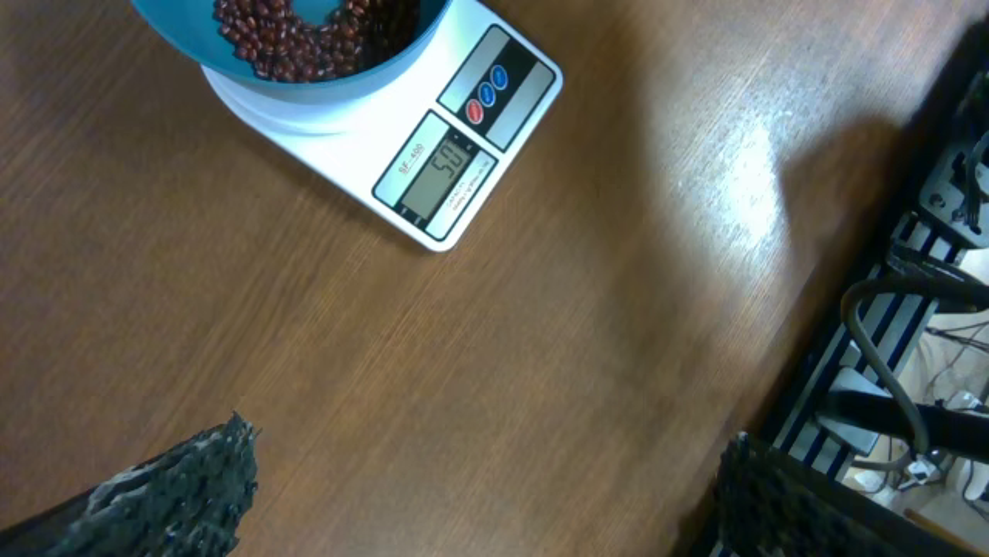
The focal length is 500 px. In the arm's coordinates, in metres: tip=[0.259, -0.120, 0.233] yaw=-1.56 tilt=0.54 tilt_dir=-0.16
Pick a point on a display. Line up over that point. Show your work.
Display: pixel (448, 163)
Where the gripper would land: (456, 356)
Error right in the picture ≈ -0.007 m
Error up in the picture ≈ 0.126 m
Picture right, in the arm's axes = (cos(yaw), sin(yaw)) = (cos(-1.56), sin(-1.56)) = (0.011, -1.000)
Picture up, in the arm's axes = (-sin(yaw), cos(yaw)) = (1.000, 0.011)
Move = error right · picture right + error up · picture up = -0.007 · (0.011, -1.000) + 0.126 · (1.000, 0.011) = (0.126, 0.008) m
Goal = tip + move = (0.259, -0.120) + (0.126, 0.008) = (0.385, -0.112) m
Distance to move = √(0.126² + 0.008²) = 0.126 m
Lined up to begin with (within 0.02 m)? 0.126 ≥ 0.02, so no
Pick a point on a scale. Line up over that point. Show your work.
Scale: pixel (418, 141)
Where the gripper would land: (456, 356)
Error right in the picture ≈ -0.027 m
Error up in the picture ≈ 0.138 m
Picture right, in the arm's axes = (cos(yaw), sin(yaw)) = (cos(-1.56), sin(-1.56)) = (0.011, -1.000)
Picture up, in the arm's axes = (-sin(yaw), cos(yaw)) = (1.000, 0.011)
Move = error right · picture right + error up · picture up = -0.027 · (0.011, -1.000) + 0.138 · (1.000, 0.011) = (0.138, 0.029) m
Goal = tip + move = (0.259, -0.120) + (0.138, 0.029) = (0.397, -0.091) m
Distance to move = √(0.138² + 0.029²) = 0.141 m
Lined up to begin with (within 0.02 m)? 0.141 ≥ 0.02, so no
